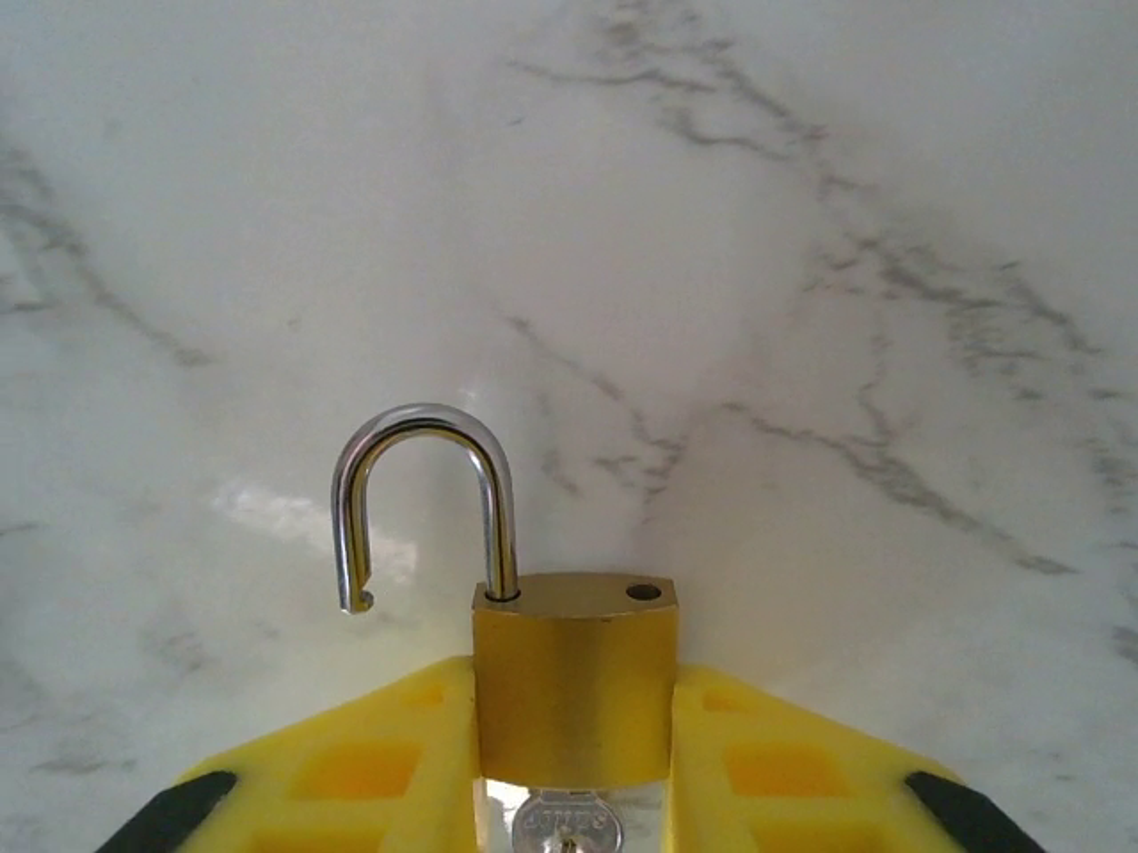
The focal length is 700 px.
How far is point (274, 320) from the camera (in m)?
0.09
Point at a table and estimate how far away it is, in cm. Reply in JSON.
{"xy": [287, 507], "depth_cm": 9.4}
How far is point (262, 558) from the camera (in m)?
0.10
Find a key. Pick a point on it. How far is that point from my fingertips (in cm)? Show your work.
Where the fingertips would meet: pixel (573, 702), depth ≈ 9.3 cm
Key: pixel (566, 823), depth ≈ 9.3 cm
Forward = object depth − fingertip depth = 9.3 − 9.3 = 0.0 cm
Right of the fingertips ≈ -0.1 cm
Down from the fingertips ≈ 1.6 cm
Total distance = √(forward² + right² + down²) = √(0.0² + (-0.1)² + 1.6²) = 1.6 cm
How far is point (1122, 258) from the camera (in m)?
0.08
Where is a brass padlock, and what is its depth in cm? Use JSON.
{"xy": [575, 649], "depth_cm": 8.1}
